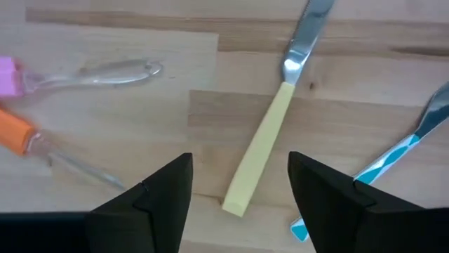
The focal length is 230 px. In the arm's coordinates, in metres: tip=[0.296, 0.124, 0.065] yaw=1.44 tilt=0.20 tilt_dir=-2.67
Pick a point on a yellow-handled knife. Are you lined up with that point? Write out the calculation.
Yellow-handled knife: at (263, 147)
Spot straight below the gripper: (248, 130)
Error right in the picture ≈ 0.012 m
Error up in the picture ≈ -0.012 m
Picture right, in the arm's axes = (cos(yaw), sin(yaw)) = (cos(1.44), sin(1.44)) = (0.130, 0.991)
Picture up, in the arm's axes = (-sin(yaw), cos(yaw)) = (-0.991, 0.130)
Move = error right × picture right + error up × picture up = 0.012 × (0.130, 0.991) + (-0.012) × (-0.991, 0.130) = (0.013, 0.010) m
Goal = tip + move = (0.296, 0.124) + (0.013, 0.010) = (0.309, 0.134) m
Length of the move = √(0.013² + 0.010²) = 0.016 m
Lined up (within 0.02 m)? 0.016 < 0.02, so yes
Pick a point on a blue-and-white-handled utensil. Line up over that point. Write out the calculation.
Blue-and-white-handled utensil: at (411, 147)
Spot straight below the gripper: (248, 130)
Error right in the picture ≈ 0.122 m
Error up in the picture ≈ -0.009 m
Picture right, in the arm's axes = (cos(yaw), sin(yaw)) = (cos(1.44), sin(1.44)) = (0.130, 0.991)
Picture up, in the arm's axes = (-sin(yaw), cos(yaw)) = (-0.991, 0.130)
Move = error right × picture right + error up × picture up = 0.122 × (0.130, 0.991) + (-0.009) × (-0.991, 0.130) = (0.025, 0.120) m
Goal = tip + move = (0.296, 0.124) + (0.025, 0.120) = (0.321, 0.244) m
Length of the move = √(0.025² + 0.120²) = 0.123 m
Lined up before the move (within 0.02 m)? 0.123 ≥ 0.02, so no
